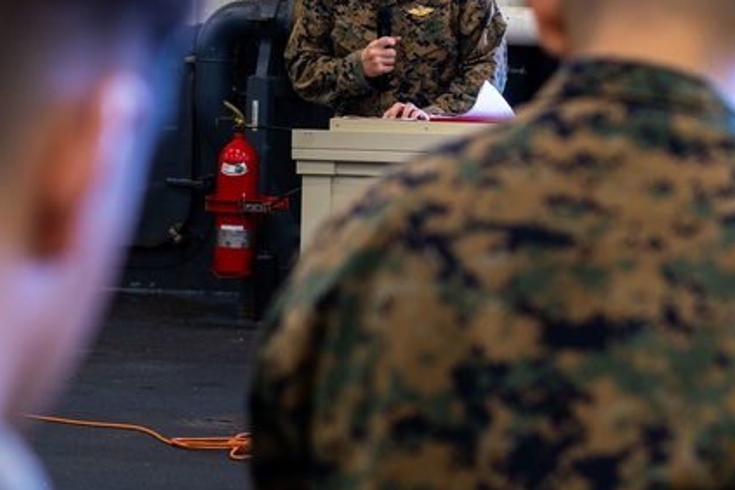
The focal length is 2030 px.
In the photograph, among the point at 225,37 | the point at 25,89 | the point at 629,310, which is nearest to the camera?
the point at 25,89

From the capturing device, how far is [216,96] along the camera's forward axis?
8.55 metres

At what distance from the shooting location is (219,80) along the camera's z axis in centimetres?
853

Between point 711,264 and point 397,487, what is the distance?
0.29 metres

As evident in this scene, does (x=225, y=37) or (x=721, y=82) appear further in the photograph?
(x=225, y=37)

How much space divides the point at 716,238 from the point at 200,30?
7.28 m

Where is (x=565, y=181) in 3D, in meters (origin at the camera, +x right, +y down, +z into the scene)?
(0.15, -0.05, 1.54)

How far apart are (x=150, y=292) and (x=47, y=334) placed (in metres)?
8.17

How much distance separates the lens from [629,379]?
149 cm

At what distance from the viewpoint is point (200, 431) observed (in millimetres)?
6227

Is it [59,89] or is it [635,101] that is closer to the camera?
[59,89]

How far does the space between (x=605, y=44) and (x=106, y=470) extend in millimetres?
4229

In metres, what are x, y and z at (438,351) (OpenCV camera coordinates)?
(0.05, 0.08, 1.54)

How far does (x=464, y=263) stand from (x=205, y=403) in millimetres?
5189

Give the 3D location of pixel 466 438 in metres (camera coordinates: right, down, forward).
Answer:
(0.07, 0.15, 1.54)

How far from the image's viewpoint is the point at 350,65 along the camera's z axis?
648 centimetres

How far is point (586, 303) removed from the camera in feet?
4.95

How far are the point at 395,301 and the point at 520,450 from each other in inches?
6.0

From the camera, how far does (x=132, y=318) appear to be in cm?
839

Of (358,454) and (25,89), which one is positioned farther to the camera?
(358,454)

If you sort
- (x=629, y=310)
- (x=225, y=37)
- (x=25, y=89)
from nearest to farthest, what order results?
1. (x=25, y=89)
2. (x=629, y=310)
3. (x=225, y=37)

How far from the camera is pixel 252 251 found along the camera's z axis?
27.0 feet

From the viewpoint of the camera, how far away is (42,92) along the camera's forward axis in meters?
0.79
